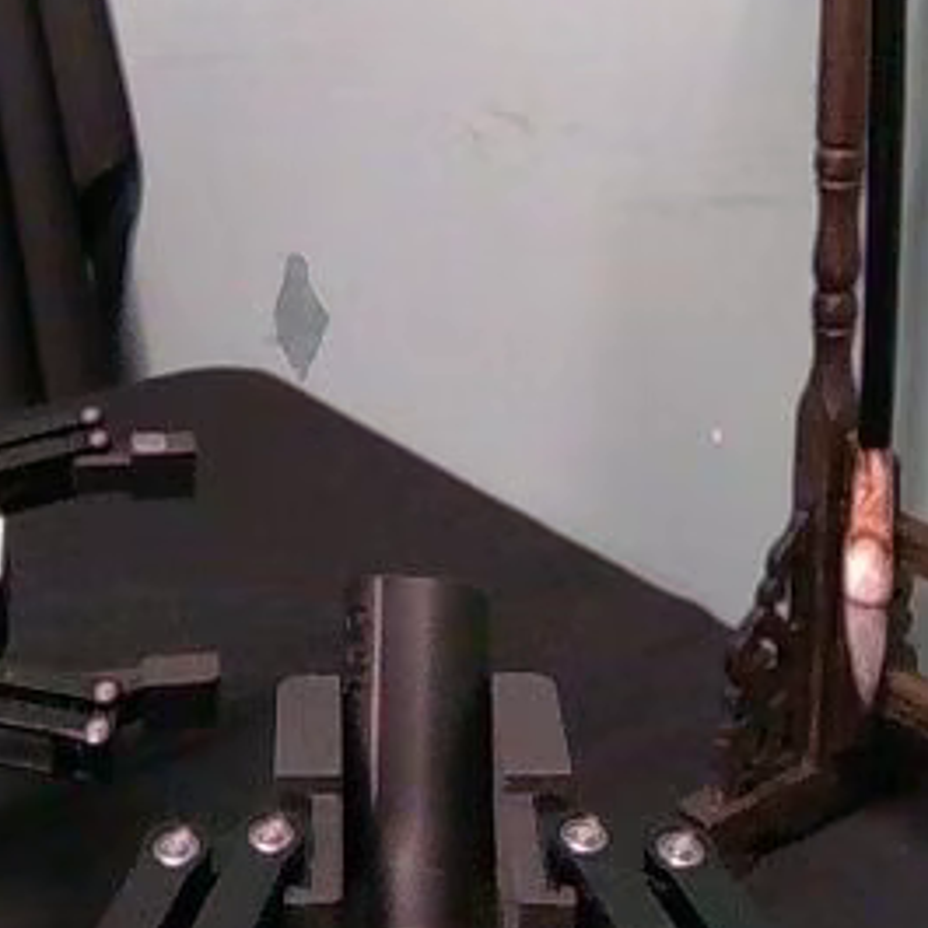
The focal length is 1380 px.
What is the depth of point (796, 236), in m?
0.467
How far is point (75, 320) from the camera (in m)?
0.976
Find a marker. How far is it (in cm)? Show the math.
Location: (414, 747)
Endpoints: (344, 787), (492, 787)
Span in the image = 492 - 344 = 148 px
Real span ≈ 1.5 cm
Depth = focal length · real span / span in the image = 1380 · 1.5 / 148 = 14.0 cm
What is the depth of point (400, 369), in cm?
71.6
